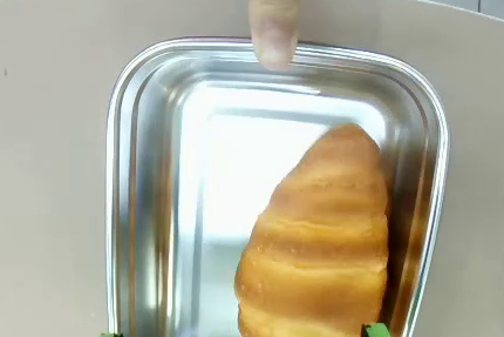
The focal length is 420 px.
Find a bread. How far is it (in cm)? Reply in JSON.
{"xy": [317, 268], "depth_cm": 17.0}
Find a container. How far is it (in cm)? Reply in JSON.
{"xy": [121, 226], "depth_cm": 17.2}
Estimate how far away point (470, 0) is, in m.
0.870
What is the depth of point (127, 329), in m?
0.190
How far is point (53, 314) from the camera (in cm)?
25.4
